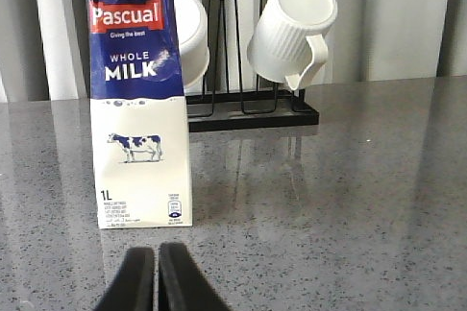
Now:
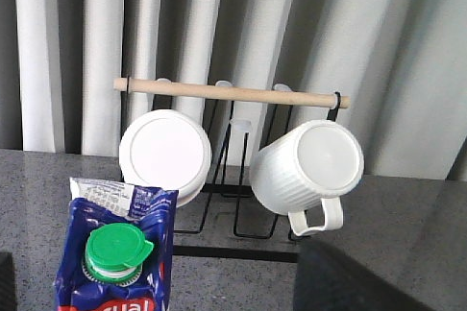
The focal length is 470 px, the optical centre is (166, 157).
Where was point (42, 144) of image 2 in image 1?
[66, 91]
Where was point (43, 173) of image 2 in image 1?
[70, 107]
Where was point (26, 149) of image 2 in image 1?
[53, 98]
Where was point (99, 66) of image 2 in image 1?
hidden
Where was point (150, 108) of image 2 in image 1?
hidden
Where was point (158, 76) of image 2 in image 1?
hidden
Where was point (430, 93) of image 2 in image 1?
out of view
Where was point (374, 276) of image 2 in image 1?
on the gripper
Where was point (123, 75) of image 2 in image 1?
hidden
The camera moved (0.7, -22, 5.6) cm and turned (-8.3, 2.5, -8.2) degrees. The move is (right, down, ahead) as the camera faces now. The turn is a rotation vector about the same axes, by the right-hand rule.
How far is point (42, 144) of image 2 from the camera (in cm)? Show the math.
Match in image 1: (66, 91)
Lens distortion: small
Without the rotation = (66, 91) rotated by (8.3, -2.5, 8.2) degrees = (57, 3)
Parallax in y = 3 - 144 = -141 px
Pixels from centre = 3 - 157 = -154 px
Depth = (focal length * move down - pixels from centre * move ahead) / parallax = (470 * (-22) - (-154) * 5.6) / (-141) = (-10340 - (-862.4)) / (-141) = -9477.6 / (-141) = 67.2 cm
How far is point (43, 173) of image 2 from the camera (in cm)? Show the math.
Match in image 1: (70, 107)
Lens distortion: small
Without the rotation = (70, 107) rotated by (8.3, -2.5, 8.2) degrees = (59, 21)
Parallax in y = 21 - 173 = -152 px
Pixels from centre = 21 - 157 = -136 px
Depth = (focal length * move down - pixels from centre * move ahead) / parallax = (470 * (-22) - (-136) * 5.6) / (-152) = (-10340 - (-761.6)) / (-152) = -9578.4 / (-152) = 63.0 cm
